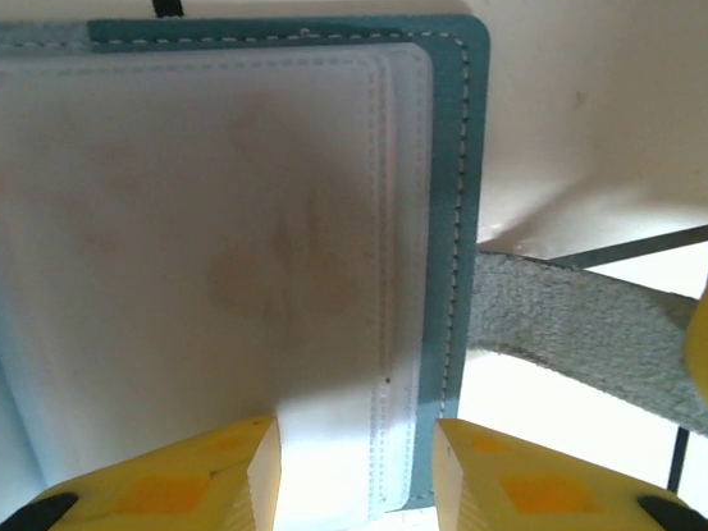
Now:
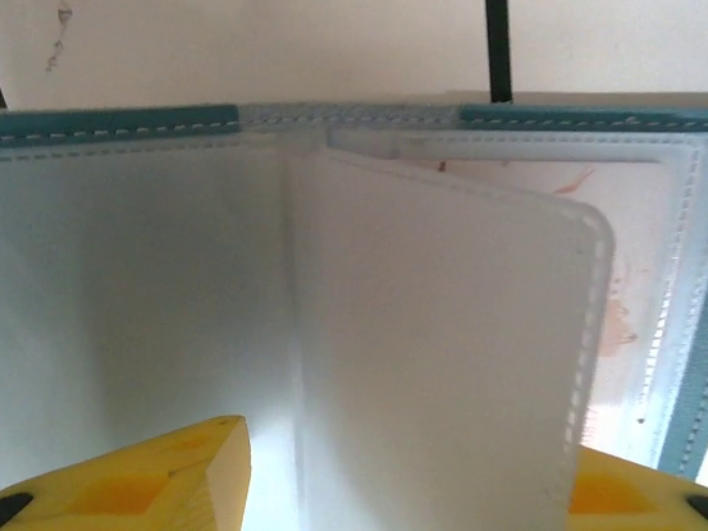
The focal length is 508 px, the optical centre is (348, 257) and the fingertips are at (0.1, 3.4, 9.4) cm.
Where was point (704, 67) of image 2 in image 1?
out of view
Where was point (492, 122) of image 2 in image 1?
[135, 42]
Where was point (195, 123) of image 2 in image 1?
out of view
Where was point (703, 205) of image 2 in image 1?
[404, 131]
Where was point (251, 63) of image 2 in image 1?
out of view
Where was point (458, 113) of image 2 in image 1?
[88, 32]
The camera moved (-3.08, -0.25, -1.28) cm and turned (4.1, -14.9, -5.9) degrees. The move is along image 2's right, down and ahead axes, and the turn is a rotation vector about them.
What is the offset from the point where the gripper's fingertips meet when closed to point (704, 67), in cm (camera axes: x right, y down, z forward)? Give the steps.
Same point in image 1: out of view, so can't triangulate
Depth ≈ 8.8 cm
Right of the camera ≈ 6.3 cm
Down from the camera ≈ -3.4 cm
Offset = (right, down, depth) − fingertips = (6.3, -3.4, 8.8) − (0.1, 3.4, 9.4) = (6.2, -6.8, -0.6) cm
Would closing now pinch that exact spot? no
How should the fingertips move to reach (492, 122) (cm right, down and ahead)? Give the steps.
Same point in image 1: (135, 42)
Lens distortion: small
Without the rotation = (135, 42) rotated by (-4.1, 14.9, 5.9) degrees = (300, 83)
Shift in x = 300 − 492 = -192 px
Pixels from centre = 300 − 348 = -48 px
Depth = (focal length × move right − pixels from centre × move ahead) ÷ shift = (508 × (-3.08) − (-48) × (-1.28)) ÷ (-192) = (-1564.64 − 61.44) ÷ (-192) = -1626.08 ÷ (-192) = 8.5 cm
Right of the camera = (x − centre x) × depth ÷ focal length = (492 − 348) × 8.5 ÷ 508 = 2.4 cm
Down from the camera = (y − centre y) × depth ÷ focal length = (122 − 257) × 8.5 ÷ 508 = -2.3 cm
Offset = (right, down, depth) − fingertips = (2.4, -2.3, 8.5) − (0.1, 3.4, 9.4) = (2.3, -5.7, -0.9) cm
Would closing now pinch that exact spot? no
